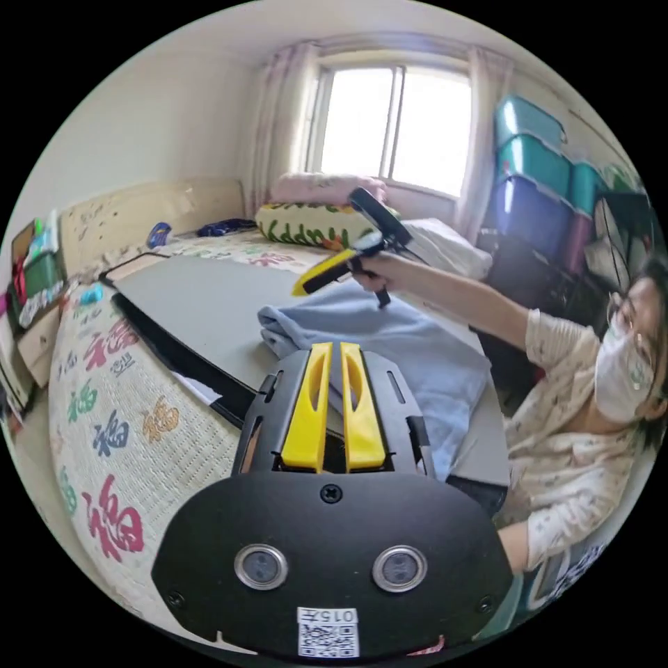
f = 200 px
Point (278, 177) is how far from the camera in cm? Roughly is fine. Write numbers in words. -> one hundred seventy-five centimetres
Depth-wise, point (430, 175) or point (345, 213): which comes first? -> point (345, 213)
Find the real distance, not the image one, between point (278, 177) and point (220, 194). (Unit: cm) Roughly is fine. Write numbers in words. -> ninety centimetres
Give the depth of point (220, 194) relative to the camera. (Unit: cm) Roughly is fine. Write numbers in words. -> one hundred ninety centimetres
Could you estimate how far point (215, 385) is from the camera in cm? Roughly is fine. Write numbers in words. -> thirty-one centimetres
